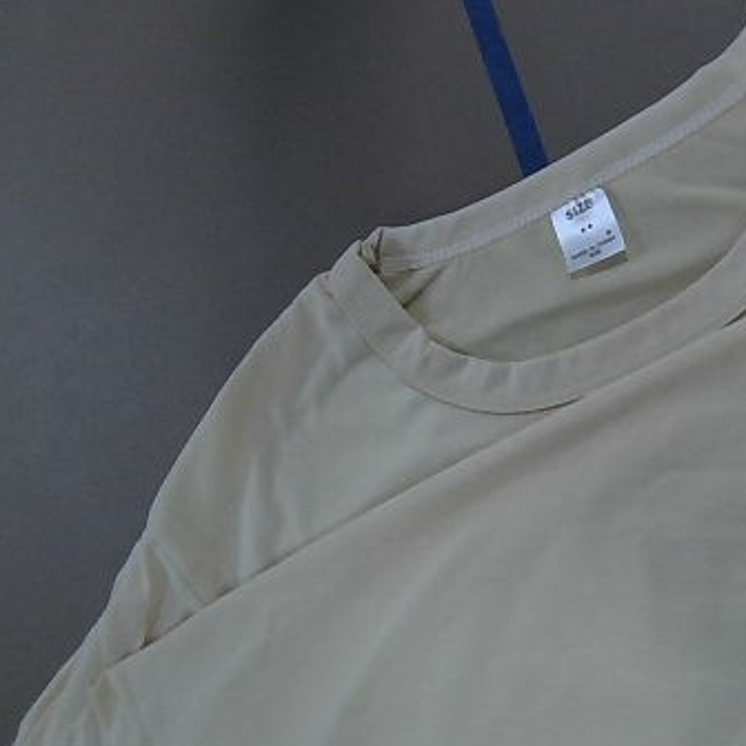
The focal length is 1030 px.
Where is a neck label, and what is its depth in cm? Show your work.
Pixel: (585, 238)
Edge pixels: (576, 196), (601, 268)
Span in the image = √((601 - 576)² + (268 - 196)²) = 76 px
Real span ≈ 2.6 cm
Distance = focal length · real span / span in the image = 1030 · 2.6 / 76 = 35.2 cm
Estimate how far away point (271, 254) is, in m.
0.403
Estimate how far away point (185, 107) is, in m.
0.430
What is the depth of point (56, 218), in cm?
46.0
